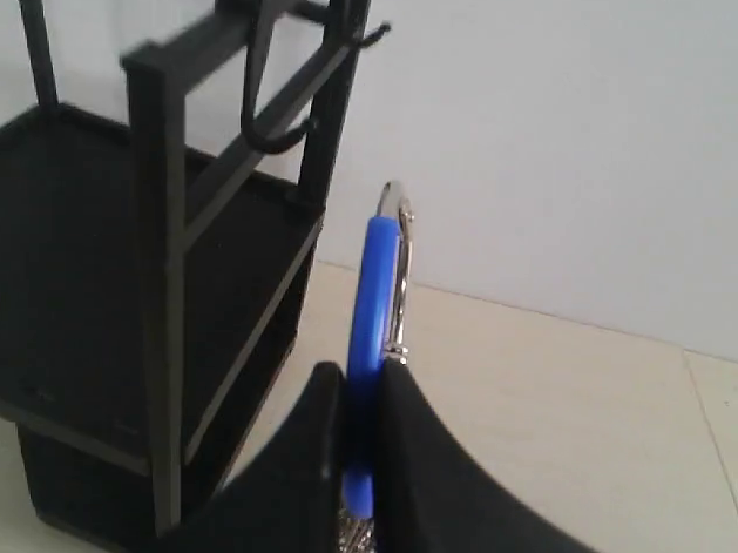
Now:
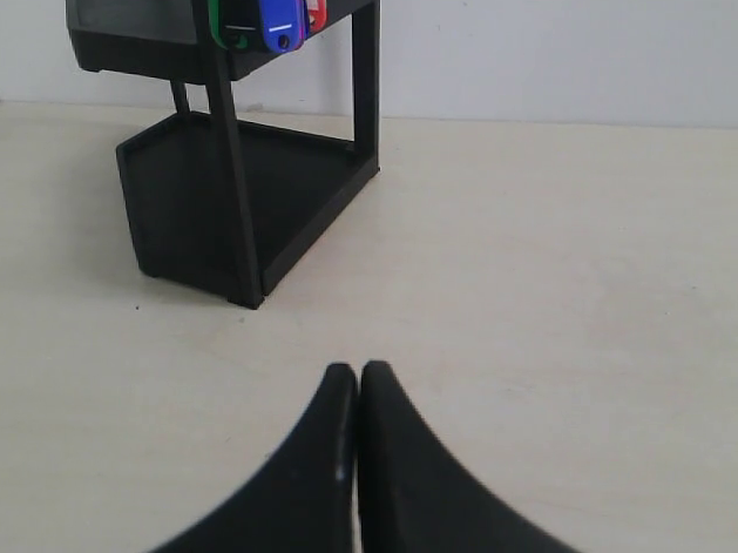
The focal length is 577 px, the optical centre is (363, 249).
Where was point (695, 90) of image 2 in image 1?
[601, 307]
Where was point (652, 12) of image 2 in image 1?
[580, 243]
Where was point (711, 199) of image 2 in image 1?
[589, 454]
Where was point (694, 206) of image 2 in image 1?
[572, 464]
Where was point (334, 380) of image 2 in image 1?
on the gripper
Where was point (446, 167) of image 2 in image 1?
hidden
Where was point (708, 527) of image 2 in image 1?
out of view
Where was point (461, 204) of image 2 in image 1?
hidden
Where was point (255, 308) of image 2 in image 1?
out of view
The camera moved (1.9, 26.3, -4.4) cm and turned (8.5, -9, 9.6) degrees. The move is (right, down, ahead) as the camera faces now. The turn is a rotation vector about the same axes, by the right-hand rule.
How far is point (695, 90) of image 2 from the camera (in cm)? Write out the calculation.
Match in image 1: (601, 307)
Lens distortion: small
With the camera's turn undone = (601, 307) rotated by (-8.5, 9, -9.6) degrees = (737, 350)
Parallax in y = 350 - 90 = 260 px
Pixels from centre = 350 - 249 = 101 px
Depth = (focal length · move down - pixels from centre · move ahead) / parallax = (577 · 26.3 - 101 · (-4.4)) / 260 = (15175.1 - (-444.4)) / 260 = 15619.5 / 260 = 60.1 cm
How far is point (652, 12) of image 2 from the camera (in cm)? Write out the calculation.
Match in image 1: (580, 243)
Lens distortion: small
With the camera's turn undone = (580, 243) rotated by (-8.5, 9, -9.6) degrees = (695, 284)
Parallax in y = 284 - 12 = 272 px
Pixels from centre = 284 - 249 = 35 px
Depth = (focal length · move down - pixels from centre · move ahead) / parallax = (577 · 26.3 - 35 · (-4.4)) / 272 = (15175.1 - (-154)) / 272 = 15329.1 / 272 = 56.4 cm
